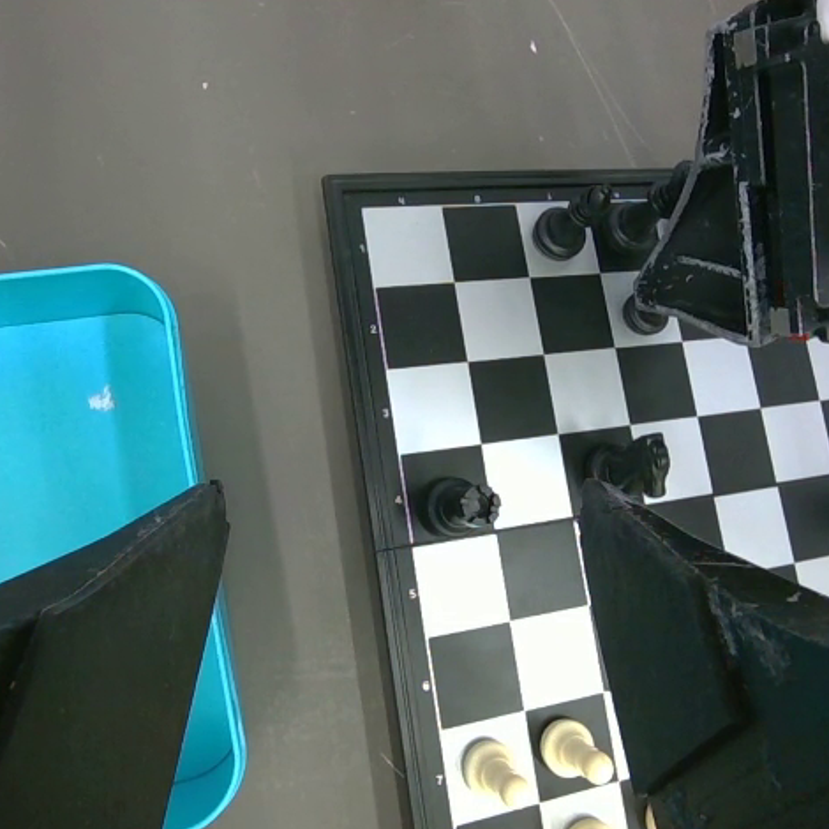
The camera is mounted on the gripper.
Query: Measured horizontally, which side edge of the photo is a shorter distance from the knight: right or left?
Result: right
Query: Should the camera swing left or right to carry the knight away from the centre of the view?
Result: left
